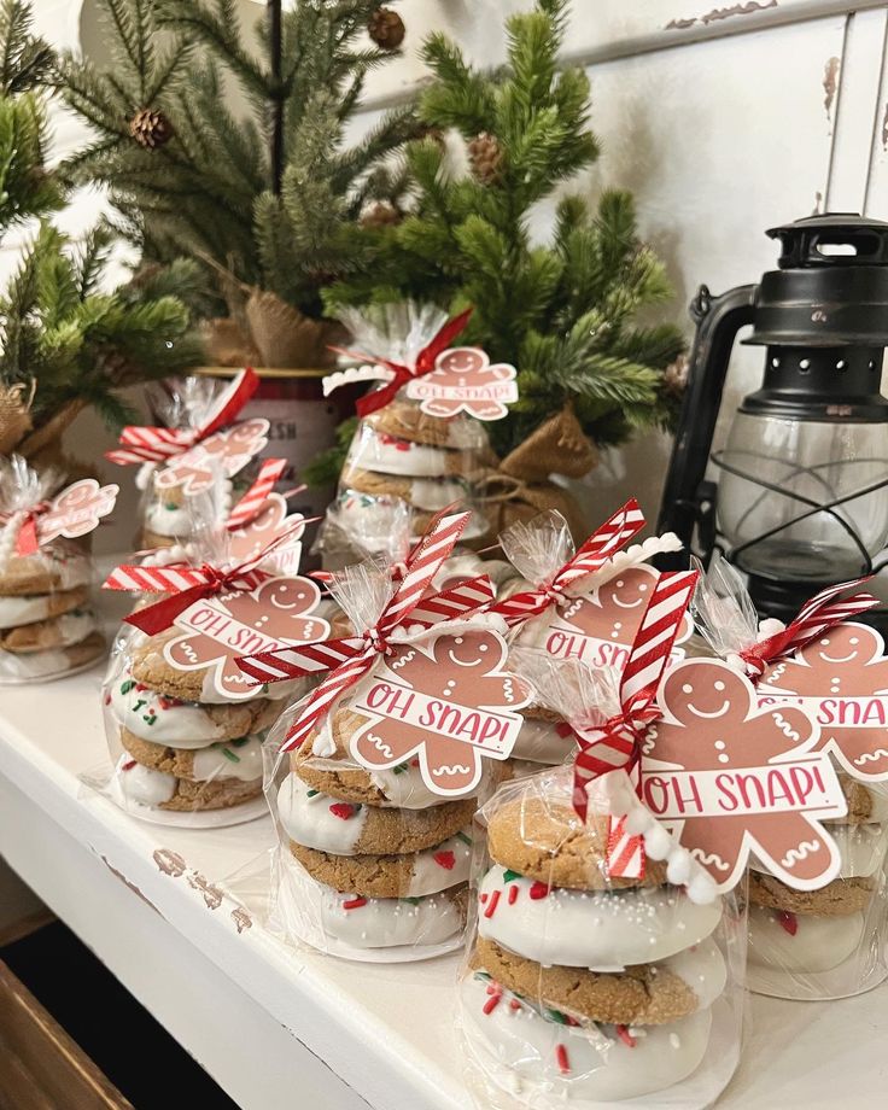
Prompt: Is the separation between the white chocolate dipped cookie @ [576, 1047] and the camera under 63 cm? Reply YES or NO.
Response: YES

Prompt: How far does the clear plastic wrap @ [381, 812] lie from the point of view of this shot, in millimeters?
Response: 449 mm

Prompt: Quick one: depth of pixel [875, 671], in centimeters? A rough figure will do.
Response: 44 cm

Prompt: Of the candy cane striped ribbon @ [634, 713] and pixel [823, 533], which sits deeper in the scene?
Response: pixel [823, 533]

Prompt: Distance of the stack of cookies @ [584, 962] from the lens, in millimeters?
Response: 385 mm

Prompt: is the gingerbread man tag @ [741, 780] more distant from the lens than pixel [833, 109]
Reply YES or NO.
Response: NO

